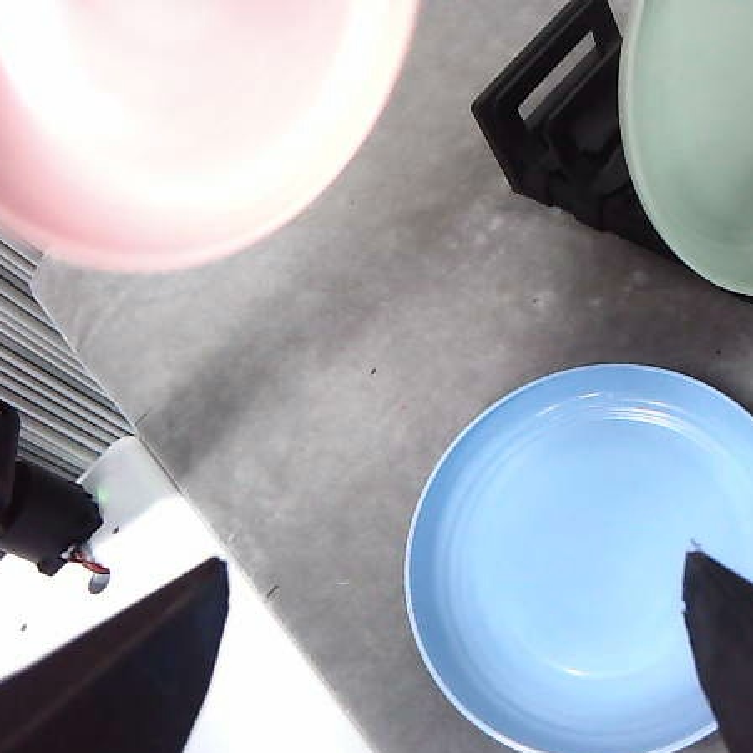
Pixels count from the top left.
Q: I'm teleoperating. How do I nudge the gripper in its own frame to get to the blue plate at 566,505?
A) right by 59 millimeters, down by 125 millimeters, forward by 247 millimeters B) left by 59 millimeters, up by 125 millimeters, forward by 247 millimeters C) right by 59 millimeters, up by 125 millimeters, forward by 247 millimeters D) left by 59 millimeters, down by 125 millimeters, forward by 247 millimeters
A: A) right by 59 millimeters, down by 125 millimeters, forward by 247 millimeters
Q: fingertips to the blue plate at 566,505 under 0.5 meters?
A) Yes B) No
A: A) Yes
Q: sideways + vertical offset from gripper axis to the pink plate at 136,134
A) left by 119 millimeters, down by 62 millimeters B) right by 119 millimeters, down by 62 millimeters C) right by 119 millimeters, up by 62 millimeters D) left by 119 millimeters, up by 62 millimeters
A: D) left by 119 millimeters, up by 62 millimeters
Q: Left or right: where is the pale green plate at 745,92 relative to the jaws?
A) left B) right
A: B) right
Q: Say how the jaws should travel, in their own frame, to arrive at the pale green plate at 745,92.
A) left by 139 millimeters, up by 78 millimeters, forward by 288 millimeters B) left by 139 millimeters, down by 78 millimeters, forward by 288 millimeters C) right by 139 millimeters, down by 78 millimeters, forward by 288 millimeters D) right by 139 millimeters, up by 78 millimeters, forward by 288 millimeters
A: D) right by 139 millimeters, up by 78 millimeters, forward by 288 millimeters
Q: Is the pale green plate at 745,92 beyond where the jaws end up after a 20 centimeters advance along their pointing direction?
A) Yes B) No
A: A) Yes
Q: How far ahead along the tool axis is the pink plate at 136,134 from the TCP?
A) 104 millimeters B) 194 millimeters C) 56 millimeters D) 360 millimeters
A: B) 194 millimeters
